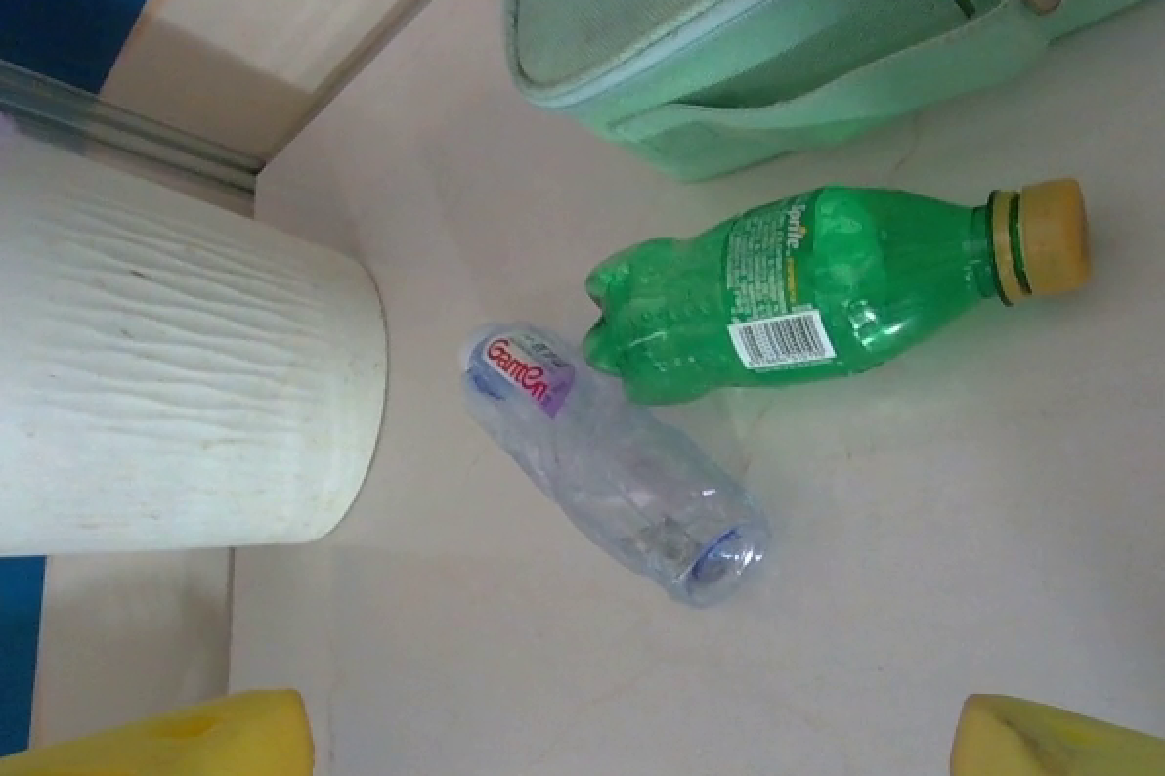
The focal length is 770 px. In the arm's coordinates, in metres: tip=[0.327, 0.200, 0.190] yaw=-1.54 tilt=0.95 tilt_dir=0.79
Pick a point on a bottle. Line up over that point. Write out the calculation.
Bottle: at (818, 284)
Going straight down, the gripper lands at: (1060, 648)
Gap right in the image: about -0.040 m
Gap up in the image: about 0.104 m
Image right, in the arm's axes = (cos(yaw), sin(yaw)) = (cos(-1.54), sin(-1.54)) = (0.031, -1.000)
Image up, in the arm's axes = (-sin(yaw), cos(yaw)) = (1.000, 0.031)
Move = gap right * image right + gap up * image up = -0.040 * (0.031, -1.000) + 0.104 * (1.000, 0.031) = (0.103, 0.043) m
Target = tip + move = (0.327, 0.200) + (0.103, 0.043) = (0.430, 0.243) m
Distance to move = sqrt(0.103^2 + 0.043^2) = 0.112 m
Already lined up (within 0.02 m)? 0.112 >= 0.02, so no
